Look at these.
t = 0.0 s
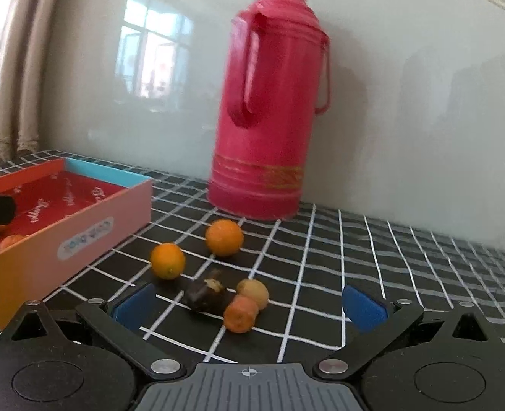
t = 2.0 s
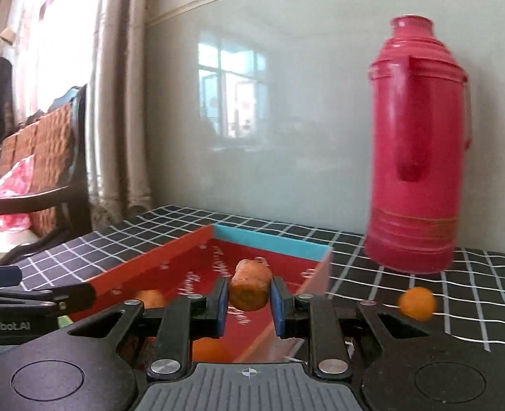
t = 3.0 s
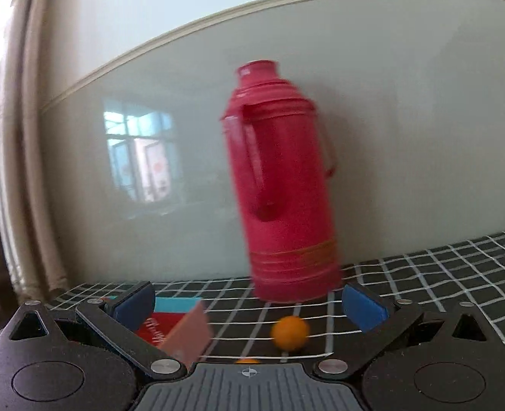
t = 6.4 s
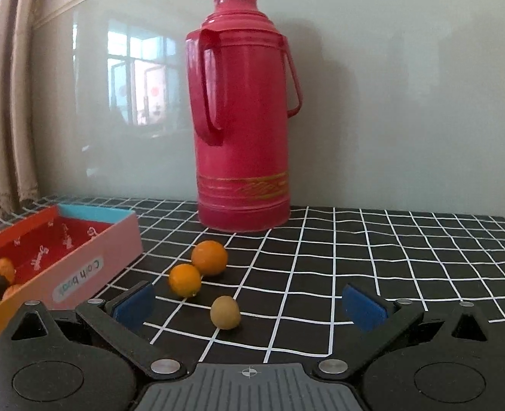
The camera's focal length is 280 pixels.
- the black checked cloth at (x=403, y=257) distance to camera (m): 0.316
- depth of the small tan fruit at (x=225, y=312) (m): 0.211
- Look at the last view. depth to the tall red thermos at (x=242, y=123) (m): 0.365
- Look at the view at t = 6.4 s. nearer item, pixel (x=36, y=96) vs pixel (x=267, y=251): pixel (x=267, y=251)
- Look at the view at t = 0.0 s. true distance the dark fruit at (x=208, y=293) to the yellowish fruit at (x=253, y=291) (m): 0.036
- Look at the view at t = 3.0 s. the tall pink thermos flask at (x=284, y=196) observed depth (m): 0.376
